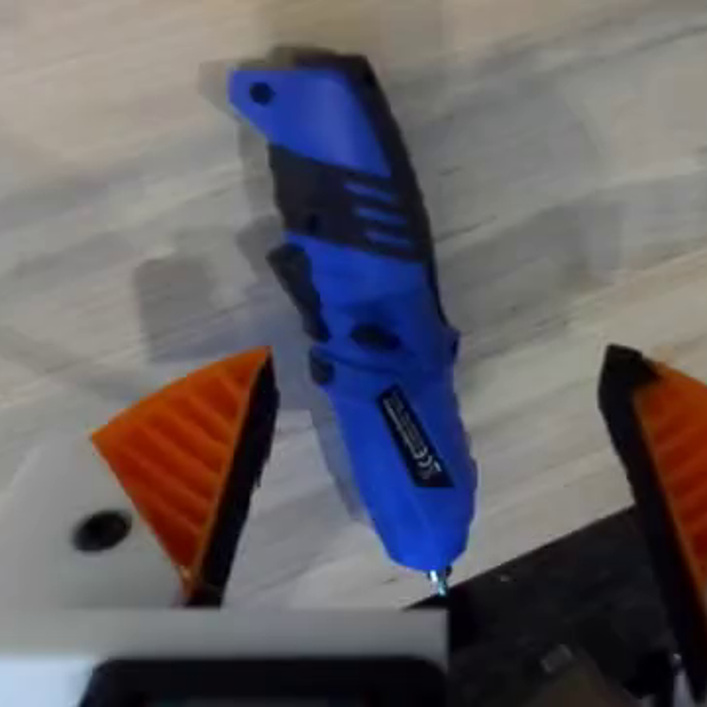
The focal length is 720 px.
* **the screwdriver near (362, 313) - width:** 4.6 cm
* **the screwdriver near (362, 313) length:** 22.0 cm
